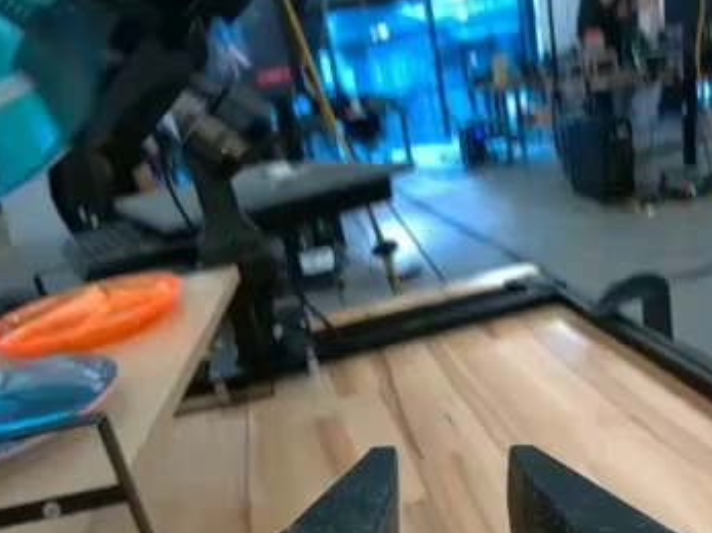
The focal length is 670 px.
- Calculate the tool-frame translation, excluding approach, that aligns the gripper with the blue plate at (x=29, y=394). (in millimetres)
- Go 232 millimetres to the left and 106 millimetres down.
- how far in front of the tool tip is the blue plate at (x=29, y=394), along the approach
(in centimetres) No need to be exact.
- 27 centimetres or so.
